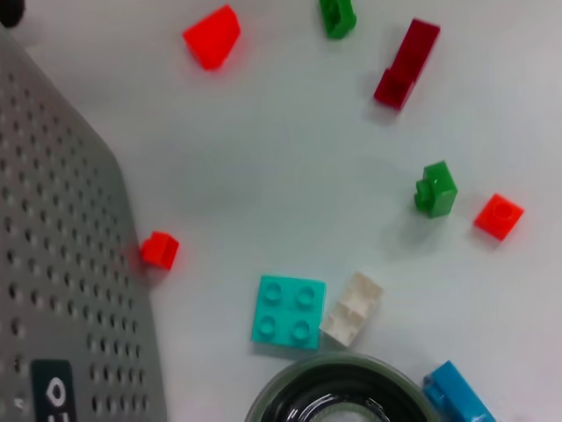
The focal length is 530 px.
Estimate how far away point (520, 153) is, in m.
0.26
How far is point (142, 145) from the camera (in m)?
0.29
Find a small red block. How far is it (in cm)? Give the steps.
Location: (159, 250)
Opposite edges: (153, 266), (164, 233)
Apparent span = √((164 - 153)² + (266 - 233)²) = 35 px
Physical span ≈ 1.7 cm
Depth = focal length · physical span / apparent span = 530 · 1.7 / 35 = 25.7 cm
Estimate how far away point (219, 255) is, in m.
0.27
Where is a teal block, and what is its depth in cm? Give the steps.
Location: (287, 318)
Opposite edges: (284, 345), (293, 278)
Apparent span = √((293 - 284)² + (345 - 278)²) = 68 px
Physical span ≈ 3.0 cm
Depth = focal length · physical span / apparent span = 530 · 3.0 / 68 = 23.4 cm
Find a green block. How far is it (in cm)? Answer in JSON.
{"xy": [435, 195], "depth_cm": 22.9}
